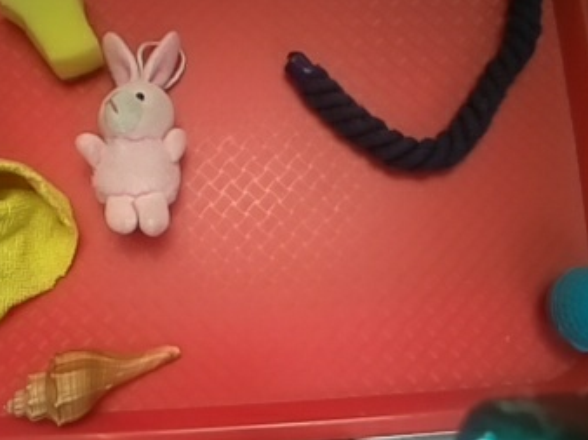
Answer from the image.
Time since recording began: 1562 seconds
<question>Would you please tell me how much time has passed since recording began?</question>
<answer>1562 seconds</answer>
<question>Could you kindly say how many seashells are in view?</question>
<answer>There is one seashell in view.</answer>
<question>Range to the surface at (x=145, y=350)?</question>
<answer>29.6 cm.</answer>
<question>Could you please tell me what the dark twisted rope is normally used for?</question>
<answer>Tying or pulling things</answer>
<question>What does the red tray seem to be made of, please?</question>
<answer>The red tray seems to be made of plastic.</answer>
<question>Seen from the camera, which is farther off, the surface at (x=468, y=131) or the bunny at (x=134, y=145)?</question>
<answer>The surface at (x=468, y=131).</answer>
